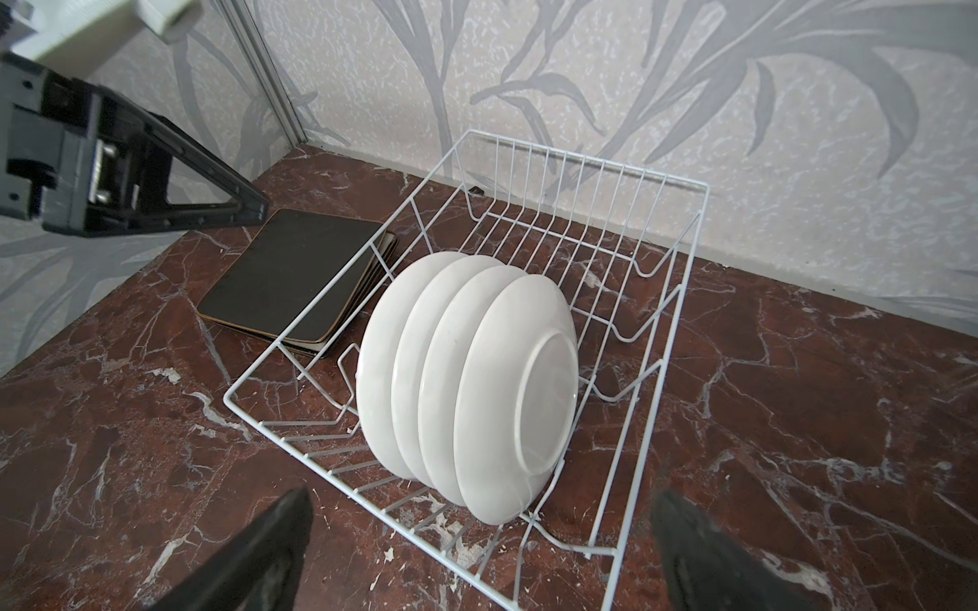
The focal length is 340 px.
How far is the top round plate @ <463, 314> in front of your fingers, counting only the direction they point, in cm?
About 16.3 cm.
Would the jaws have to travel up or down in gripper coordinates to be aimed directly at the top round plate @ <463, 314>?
Down.
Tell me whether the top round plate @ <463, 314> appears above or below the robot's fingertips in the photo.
Above.
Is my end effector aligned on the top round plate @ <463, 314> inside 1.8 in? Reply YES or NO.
YES.
